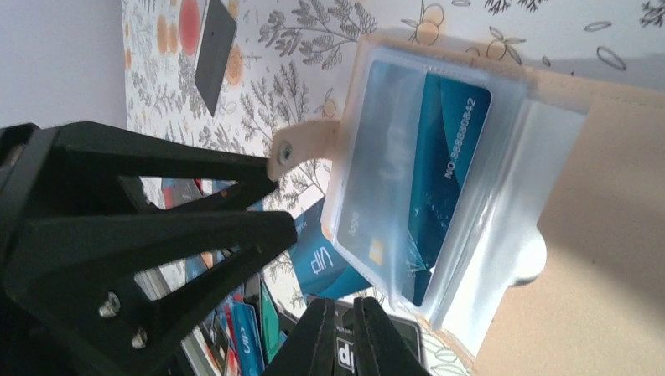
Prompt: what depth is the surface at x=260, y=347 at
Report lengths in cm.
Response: 27.6 cm

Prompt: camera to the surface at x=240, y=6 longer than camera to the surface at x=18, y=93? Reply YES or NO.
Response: NO

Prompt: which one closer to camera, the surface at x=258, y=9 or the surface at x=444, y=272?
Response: The surface at x=444, y=272

